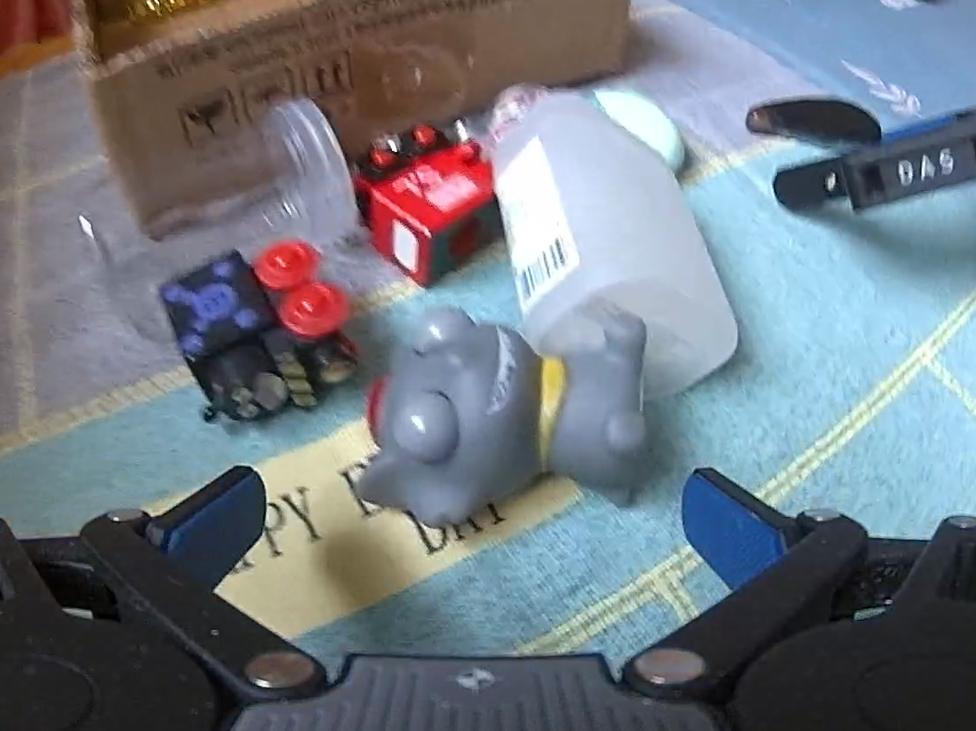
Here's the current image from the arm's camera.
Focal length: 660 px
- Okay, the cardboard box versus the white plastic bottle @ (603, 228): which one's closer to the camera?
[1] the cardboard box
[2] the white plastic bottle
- 2
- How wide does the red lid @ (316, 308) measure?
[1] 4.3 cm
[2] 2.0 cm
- 2
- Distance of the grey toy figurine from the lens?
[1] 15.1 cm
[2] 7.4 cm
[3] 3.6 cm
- 1
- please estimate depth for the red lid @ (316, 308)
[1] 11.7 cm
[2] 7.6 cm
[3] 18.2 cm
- 3
